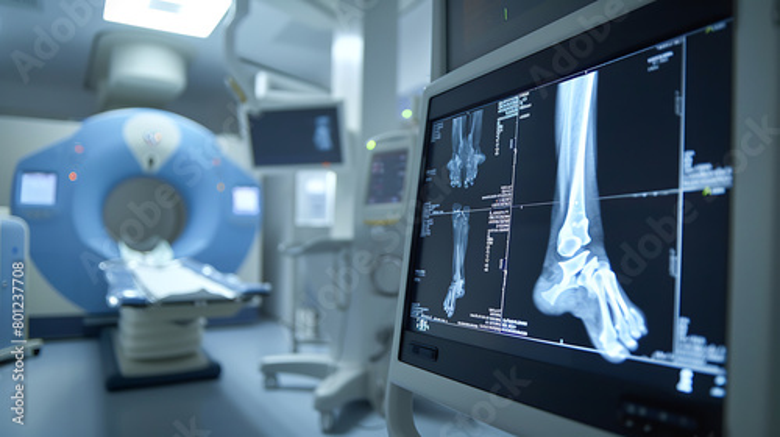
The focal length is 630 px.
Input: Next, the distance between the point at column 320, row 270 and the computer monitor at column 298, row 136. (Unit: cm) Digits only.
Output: 100.9
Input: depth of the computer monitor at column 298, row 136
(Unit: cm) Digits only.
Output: 284.2
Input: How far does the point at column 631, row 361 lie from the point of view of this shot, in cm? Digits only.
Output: 97.4
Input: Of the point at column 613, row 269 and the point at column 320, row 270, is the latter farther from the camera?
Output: Yes
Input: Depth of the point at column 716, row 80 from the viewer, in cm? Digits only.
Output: 94.6
